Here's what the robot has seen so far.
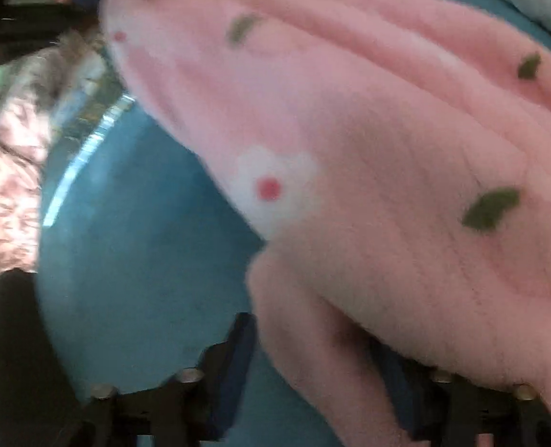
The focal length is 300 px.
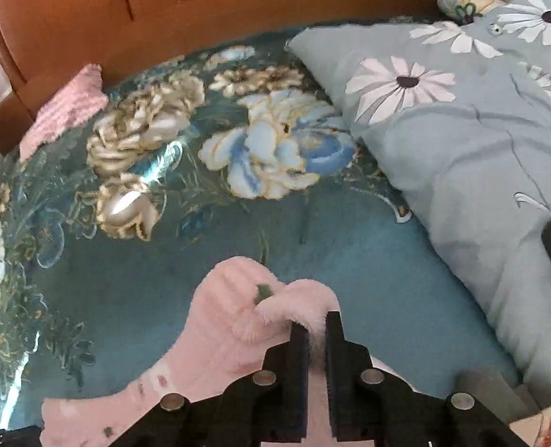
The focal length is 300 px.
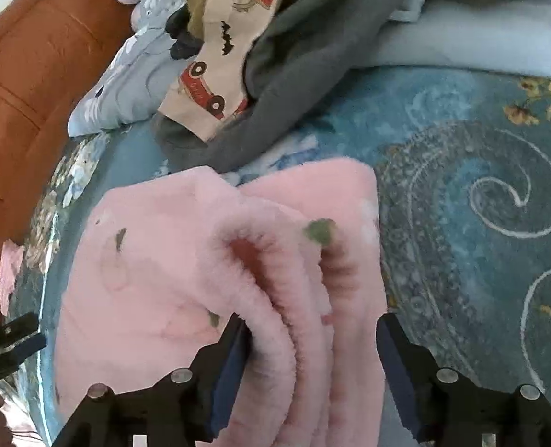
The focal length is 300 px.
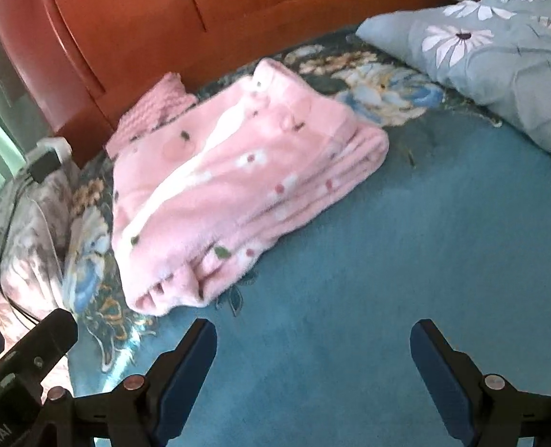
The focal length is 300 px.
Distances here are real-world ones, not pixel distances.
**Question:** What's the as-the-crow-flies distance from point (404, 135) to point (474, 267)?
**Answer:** 195 mm

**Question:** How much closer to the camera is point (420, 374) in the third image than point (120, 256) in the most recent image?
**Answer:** 182 mm

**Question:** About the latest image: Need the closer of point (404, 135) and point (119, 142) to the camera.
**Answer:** point (404, 135)

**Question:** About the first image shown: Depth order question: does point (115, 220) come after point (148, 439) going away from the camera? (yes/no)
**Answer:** yes

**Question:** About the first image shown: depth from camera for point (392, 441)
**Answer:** 94 mm

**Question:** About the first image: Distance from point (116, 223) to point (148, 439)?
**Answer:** 173 mm

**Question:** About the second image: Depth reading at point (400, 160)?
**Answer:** 279 mm

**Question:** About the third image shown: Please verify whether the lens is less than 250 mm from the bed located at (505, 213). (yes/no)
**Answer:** yes

